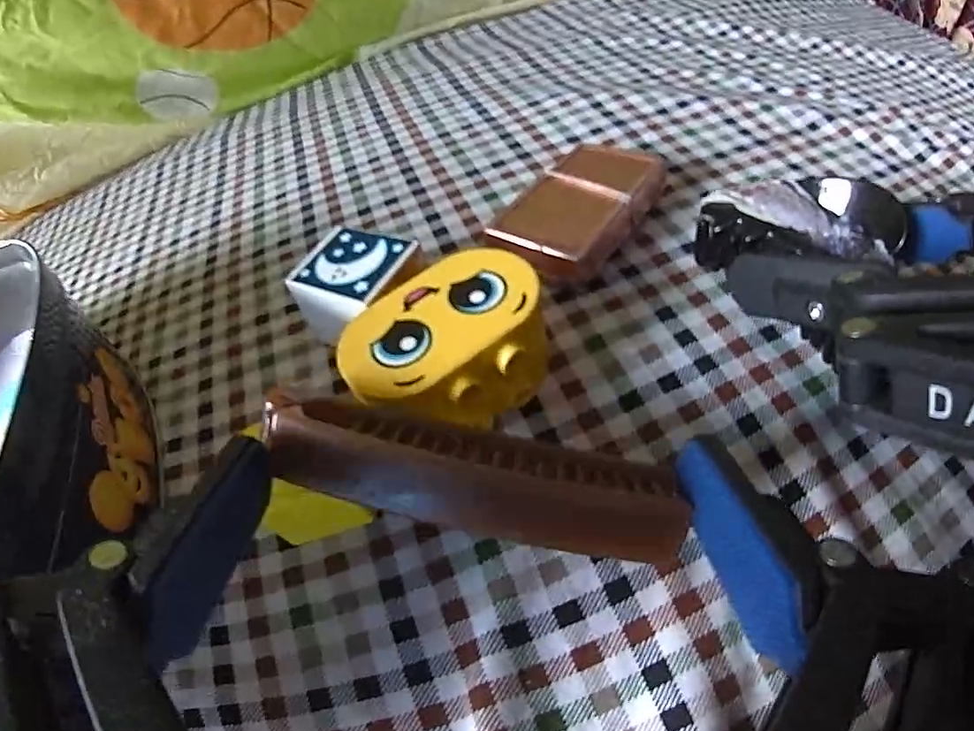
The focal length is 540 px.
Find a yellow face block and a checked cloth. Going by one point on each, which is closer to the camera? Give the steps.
Yellow face block: at (455, 344), depth: about 14.3 cm
Checked cloth: at (397, 675), depth: about 10.9 cm
Depths: 10.9 < 14.3
Closer: checked cloth
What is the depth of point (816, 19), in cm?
34.7
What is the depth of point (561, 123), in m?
0.279
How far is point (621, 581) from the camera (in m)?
0.117
